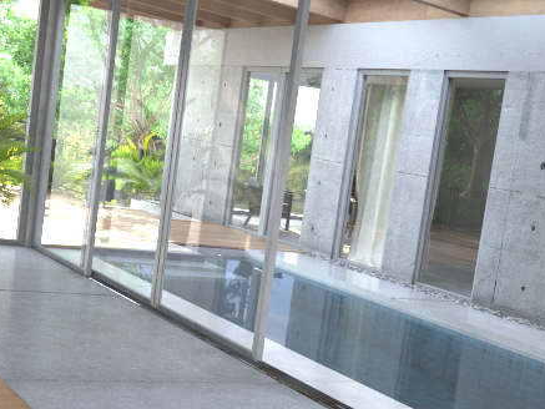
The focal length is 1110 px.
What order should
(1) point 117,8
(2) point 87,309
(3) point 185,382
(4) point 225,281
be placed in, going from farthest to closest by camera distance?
(1) point 117,8 → (2) point 87,309 → (4) point 225,281 → (3) point 185,382

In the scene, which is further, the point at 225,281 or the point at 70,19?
the point at 70,19

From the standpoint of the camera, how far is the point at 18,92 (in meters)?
11.7

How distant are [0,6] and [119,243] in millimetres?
3220

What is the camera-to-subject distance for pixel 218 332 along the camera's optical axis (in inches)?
313

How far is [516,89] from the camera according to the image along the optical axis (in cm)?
1162

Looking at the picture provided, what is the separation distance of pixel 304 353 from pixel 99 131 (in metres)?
3.25

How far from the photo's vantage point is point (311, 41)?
15.4m

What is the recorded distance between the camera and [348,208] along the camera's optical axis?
1436 centimetres

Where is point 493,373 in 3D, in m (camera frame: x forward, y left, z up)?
(8.49, -1.70, -1.30)

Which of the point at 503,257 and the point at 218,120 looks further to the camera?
the point at 503,257

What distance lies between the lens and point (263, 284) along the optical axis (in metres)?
7.41

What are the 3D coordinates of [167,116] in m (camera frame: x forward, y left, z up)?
(9.10, 0.86, 0.71)

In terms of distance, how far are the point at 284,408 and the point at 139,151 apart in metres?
3.90

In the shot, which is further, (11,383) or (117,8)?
(117,8)

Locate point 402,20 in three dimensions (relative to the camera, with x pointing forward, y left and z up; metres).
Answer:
(13.74, -1.58, 2.23)

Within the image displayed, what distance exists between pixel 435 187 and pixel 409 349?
4.07 m

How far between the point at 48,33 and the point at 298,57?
5.12 metres

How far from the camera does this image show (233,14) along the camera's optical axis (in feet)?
26.8

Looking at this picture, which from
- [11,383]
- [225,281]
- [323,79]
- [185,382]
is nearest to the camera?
[11,383]

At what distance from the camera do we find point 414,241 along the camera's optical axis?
12.9m

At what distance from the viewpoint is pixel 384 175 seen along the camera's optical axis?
45.0 ft

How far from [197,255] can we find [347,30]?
697 cm
